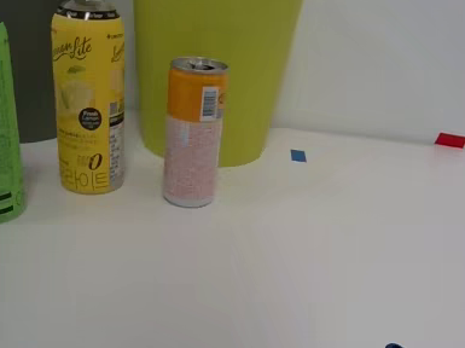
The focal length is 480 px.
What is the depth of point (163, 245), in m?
0.41
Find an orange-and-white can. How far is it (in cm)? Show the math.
Position in the image: (193, 131)
Edge pixels: (190, 207), (199, 56)
Size in the image = sqrt((199 - 190)**2 + (207 - 56)**2) = 151 px
True size ~ 14.2 cm
Distance = focal length * true size / size in the image = 480 * 14.2 / 151 = 45.1 cm
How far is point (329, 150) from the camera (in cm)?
64.6
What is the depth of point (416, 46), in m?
0.63
